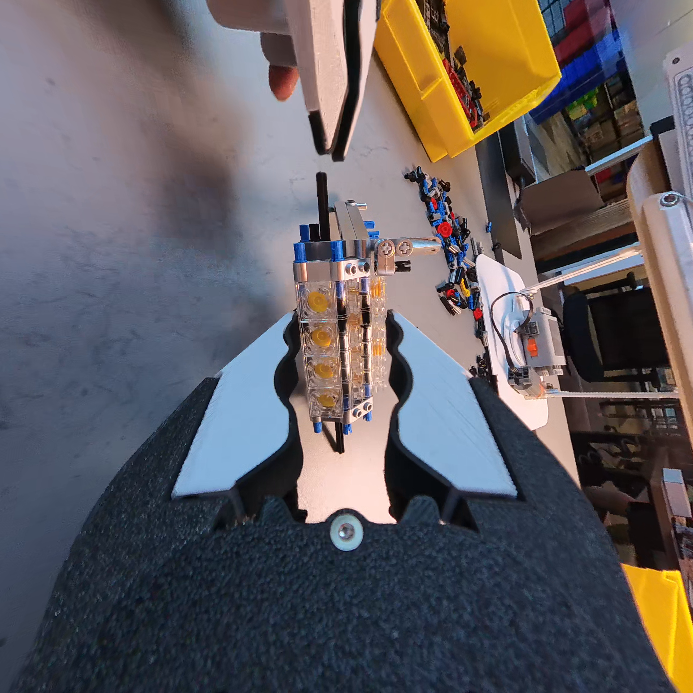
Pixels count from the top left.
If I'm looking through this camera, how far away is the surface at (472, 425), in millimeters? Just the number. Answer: 77
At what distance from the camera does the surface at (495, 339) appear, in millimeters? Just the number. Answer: 352
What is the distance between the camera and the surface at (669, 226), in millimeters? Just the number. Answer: 243
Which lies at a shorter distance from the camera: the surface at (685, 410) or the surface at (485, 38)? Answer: surface at (685, 410)
